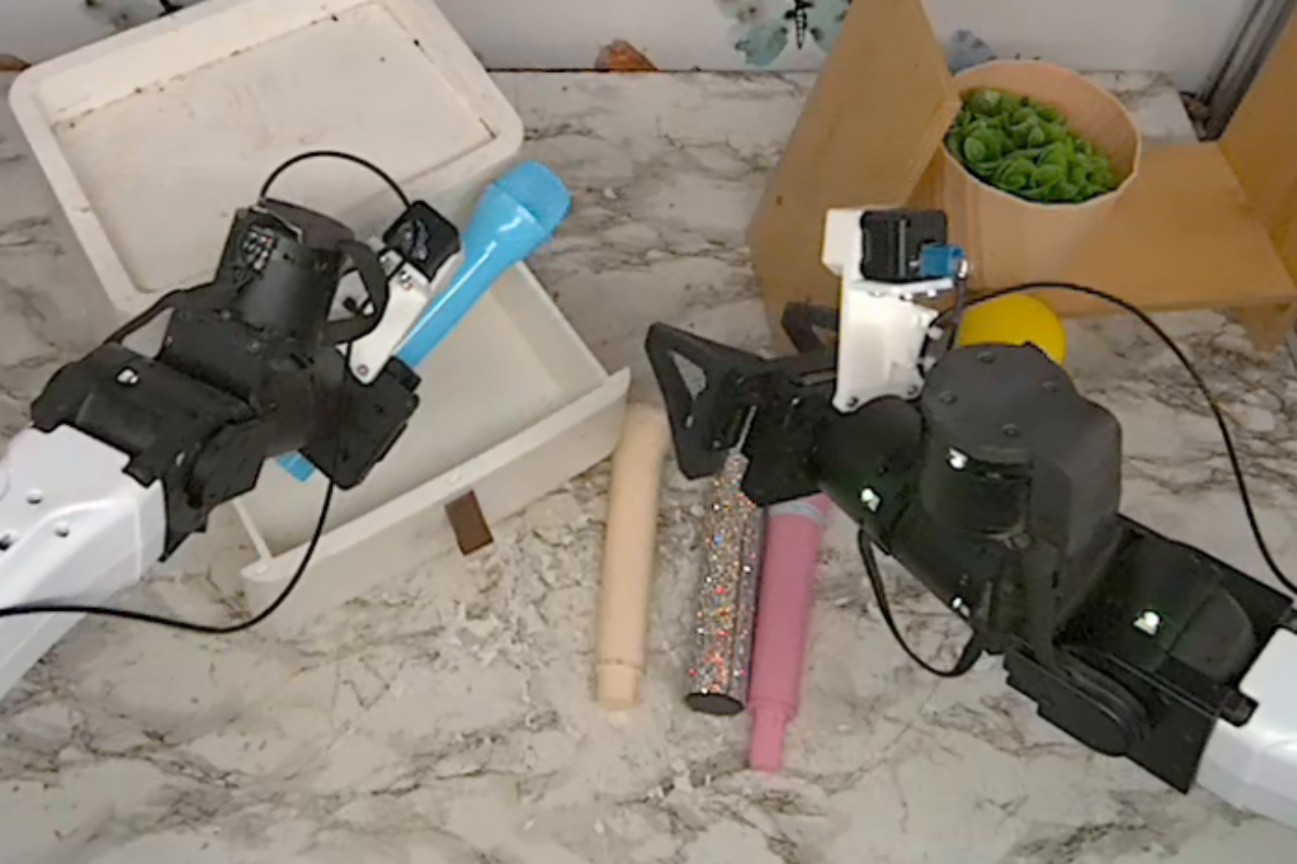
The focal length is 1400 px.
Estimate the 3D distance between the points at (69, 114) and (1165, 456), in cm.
79.9
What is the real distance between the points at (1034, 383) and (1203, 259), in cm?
57.3
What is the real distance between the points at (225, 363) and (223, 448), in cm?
5.3
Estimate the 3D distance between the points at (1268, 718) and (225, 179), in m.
0.60
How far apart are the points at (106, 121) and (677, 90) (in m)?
0.55
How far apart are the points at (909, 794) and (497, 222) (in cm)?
43.6
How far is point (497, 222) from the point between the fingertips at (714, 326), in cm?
15.8
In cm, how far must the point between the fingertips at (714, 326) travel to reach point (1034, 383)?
20.7
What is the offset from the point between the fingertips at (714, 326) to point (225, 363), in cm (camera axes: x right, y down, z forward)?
-23.4, 1.0, -10.4
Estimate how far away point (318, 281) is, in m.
0.64
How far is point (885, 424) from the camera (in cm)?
62.6
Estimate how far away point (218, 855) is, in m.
0.84
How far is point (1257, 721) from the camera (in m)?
0.50
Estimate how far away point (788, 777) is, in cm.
86.5
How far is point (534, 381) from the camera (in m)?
0.96
